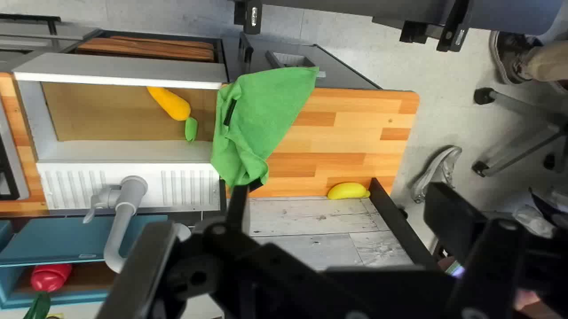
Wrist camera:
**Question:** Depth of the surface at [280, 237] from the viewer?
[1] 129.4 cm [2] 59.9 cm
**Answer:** [2]

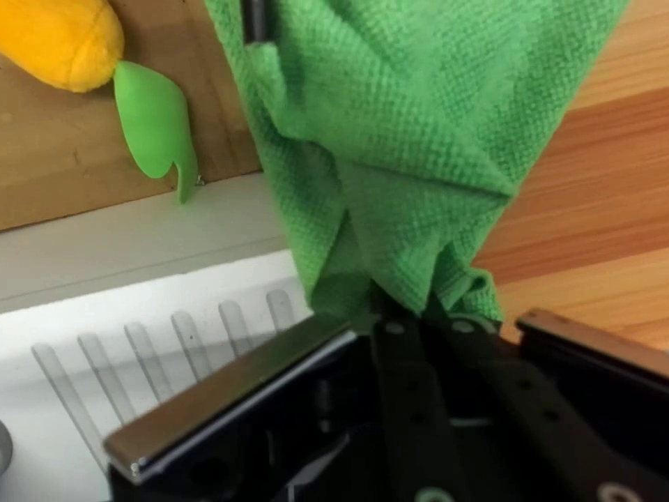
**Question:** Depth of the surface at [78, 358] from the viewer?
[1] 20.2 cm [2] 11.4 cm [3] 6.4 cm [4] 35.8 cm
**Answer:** [1]

